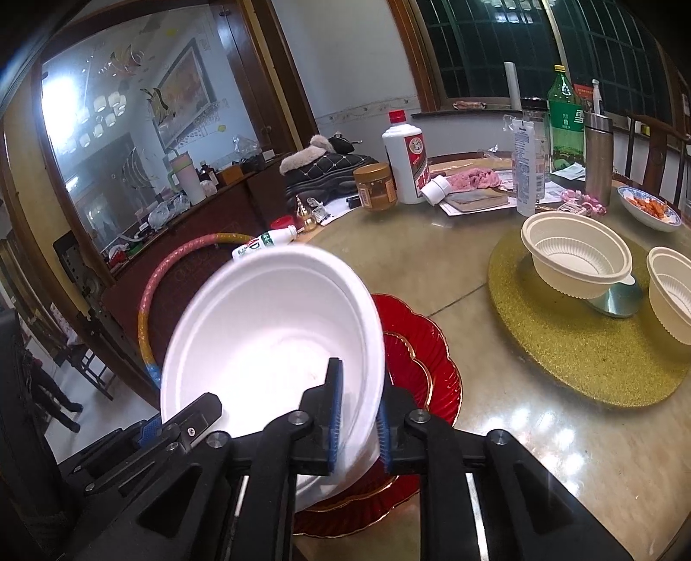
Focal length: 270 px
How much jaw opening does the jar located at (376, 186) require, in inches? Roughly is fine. Around 3 in.
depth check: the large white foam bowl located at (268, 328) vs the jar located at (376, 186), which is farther The jar.
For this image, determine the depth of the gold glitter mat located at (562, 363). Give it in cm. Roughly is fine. Around 18 cm.
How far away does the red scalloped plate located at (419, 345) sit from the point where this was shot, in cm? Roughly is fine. Around 19 cm.
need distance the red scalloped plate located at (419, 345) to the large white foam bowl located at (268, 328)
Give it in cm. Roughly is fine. Around 11 cm.
